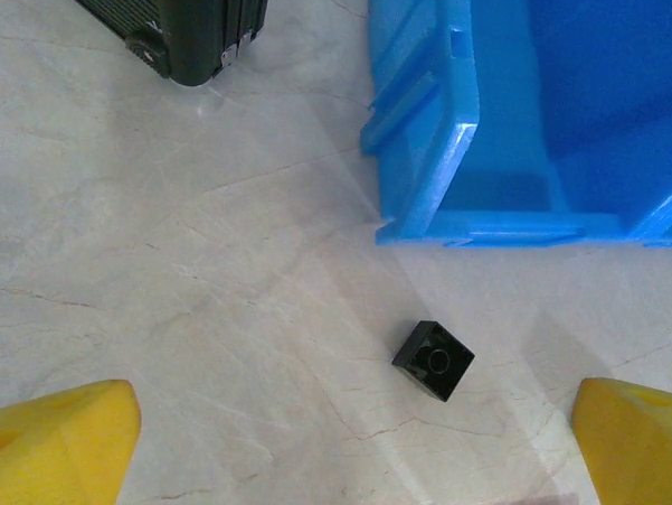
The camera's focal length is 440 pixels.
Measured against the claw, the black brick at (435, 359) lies right.
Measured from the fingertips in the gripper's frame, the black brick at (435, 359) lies 1.8 inches to the right, 3.7 inches down and 4.7 inches forward.
